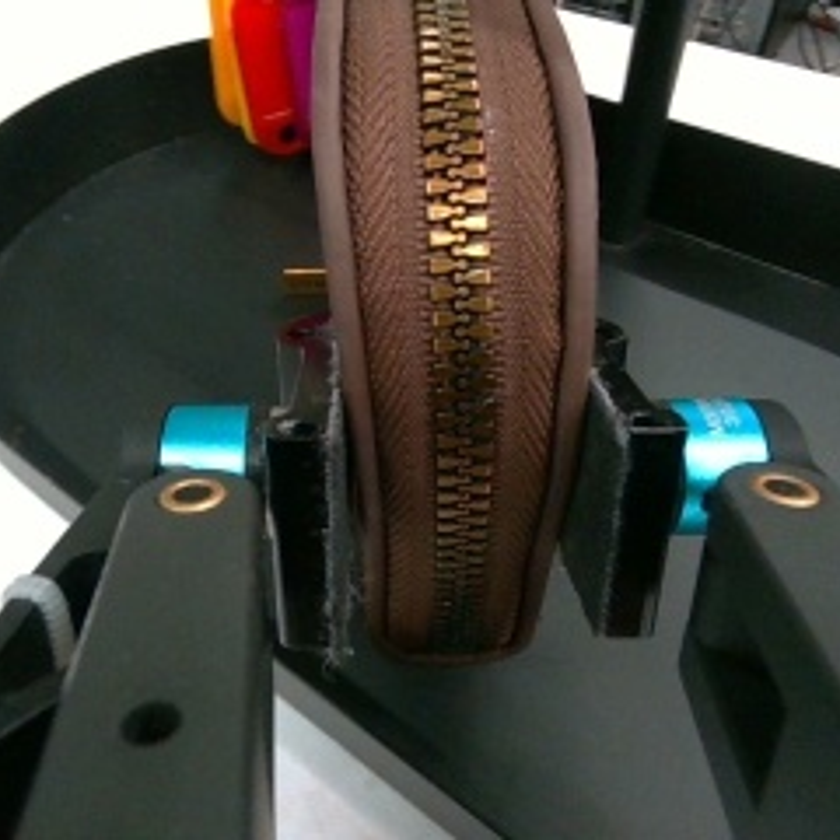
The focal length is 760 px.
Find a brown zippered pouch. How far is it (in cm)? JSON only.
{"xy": [453, 159], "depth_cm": 8.1}
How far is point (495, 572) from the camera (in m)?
0.10
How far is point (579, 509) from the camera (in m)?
0.10
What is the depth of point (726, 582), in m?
0.07
